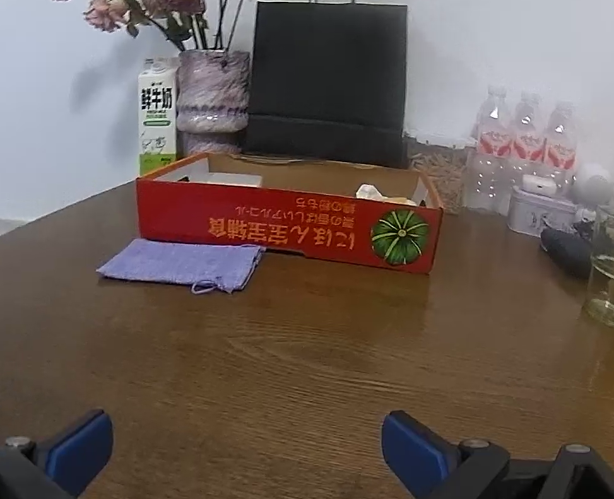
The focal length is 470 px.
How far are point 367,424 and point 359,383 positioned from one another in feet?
0.127

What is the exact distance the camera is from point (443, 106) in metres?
0.764

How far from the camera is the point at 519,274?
1.632 feet

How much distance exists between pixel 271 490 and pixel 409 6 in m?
0.770

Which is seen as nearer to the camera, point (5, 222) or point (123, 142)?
point (123, 142)

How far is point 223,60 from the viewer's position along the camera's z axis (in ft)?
2.345

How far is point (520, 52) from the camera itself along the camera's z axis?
697 mm

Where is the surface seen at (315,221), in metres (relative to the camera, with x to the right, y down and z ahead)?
(0.009, -0.027, 0.463)

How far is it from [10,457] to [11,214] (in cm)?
123.5

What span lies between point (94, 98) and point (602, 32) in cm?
100.8

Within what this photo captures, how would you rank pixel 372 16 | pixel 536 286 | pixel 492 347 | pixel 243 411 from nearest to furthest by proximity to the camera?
pixel 243 411, pixel 492 347, pixel 536 286, pixel 372 16

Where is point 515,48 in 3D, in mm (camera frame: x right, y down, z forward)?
(361, -348, 697)

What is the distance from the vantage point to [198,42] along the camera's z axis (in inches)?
28.15

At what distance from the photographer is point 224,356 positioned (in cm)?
30.1

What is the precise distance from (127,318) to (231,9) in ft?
2.173

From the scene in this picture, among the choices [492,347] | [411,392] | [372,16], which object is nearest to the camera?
[411,392]

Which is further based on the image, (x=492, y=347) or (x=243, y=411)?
(x=492, y=347)

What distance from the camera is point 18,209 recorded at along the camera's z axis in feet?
3.450

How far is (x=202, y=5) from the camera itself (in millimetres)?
644

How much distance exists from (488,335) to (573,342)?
8.7 cm

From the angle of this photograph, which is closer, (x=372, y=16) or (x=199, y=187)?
(x=199, y=187)

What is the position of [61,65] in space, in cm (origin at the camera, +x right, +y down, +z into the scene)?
(-53.4, -43.5, 90.0)

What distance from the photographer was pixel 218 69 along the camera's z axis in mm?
718
